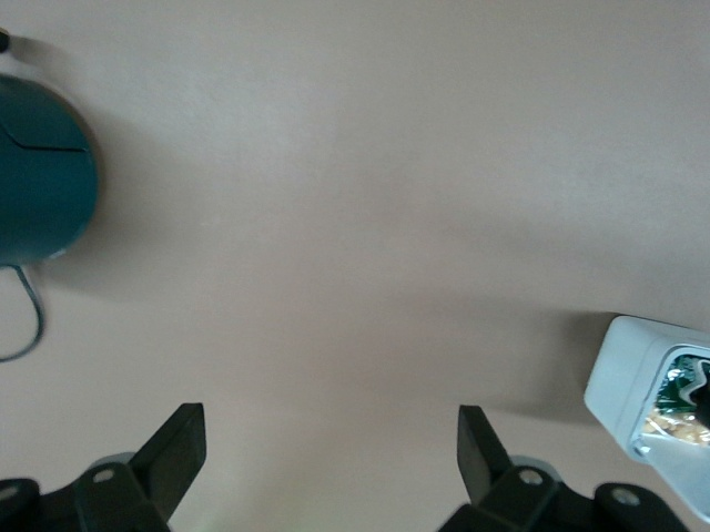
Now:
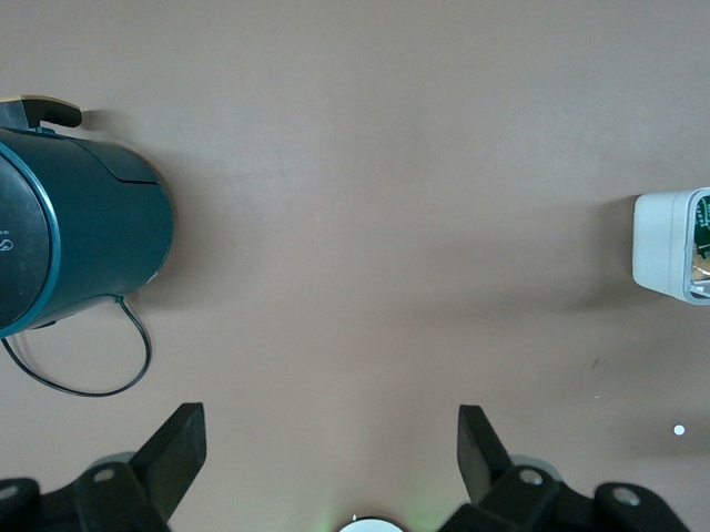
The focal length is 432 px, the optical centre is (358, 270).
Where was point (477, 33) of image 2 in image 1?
[499, 85]
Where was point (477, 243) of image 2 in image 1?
[431, 314]
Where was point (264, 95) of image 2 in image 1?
[237, 83]
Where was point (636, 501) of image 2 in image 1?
on the gripper
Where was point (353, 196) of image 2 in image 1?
[309, 226]
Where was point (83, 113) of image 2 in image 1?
[14, 39]
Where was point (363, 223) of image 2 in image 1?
[312, 258]
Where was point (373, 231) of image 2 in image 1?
[321, 269]
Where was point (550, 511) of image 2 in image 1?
on the gripper
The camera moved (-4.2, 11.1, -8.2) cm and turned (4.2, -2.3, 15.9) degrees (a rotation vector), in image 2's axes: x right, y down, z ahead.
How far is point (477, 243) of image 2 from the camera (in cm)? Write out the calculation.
In image 1: (431, 314)
Lens distortion: small
With the camera's turn undone = (431, 314) rotated by (-4.2, 2.3, -15.9) degrees = (463, 322)
Parallax in y = 322 − 243 = 79 px
Pixels from centre = 322 − 270 = 52 px
Depth = (focal length × move down − pixels from centre × move ahead) ÷ parallax = (432 × 11.1 − 52 × (-8.2)) ÷ 79 = (4795.2 − (-426.4)) ÷ 79 = 5221.6 ÷ 79 = 66.1 cm
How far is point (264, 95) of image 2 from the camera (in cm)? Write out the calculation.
In image 1: (237, 83)
Lens distortion: small
With the camera's turn undone = (237, 83) rotated by (-4.2, 2.3, -15.9) degrees = (218, 157)
Parallax in y = 157 − 95 = 62 px
Pixels from centre = 157 − 270 = -113 px
Depth = (focal length × move down − pixels from centre × move ahead) ÷ parallax = (432 × 11.1 − (-113) × (-8.2)) ÷ 62 = (4795.2 − 926.6) ÷ 62 = 3868.6 ÷ 62 = 62.4 cm
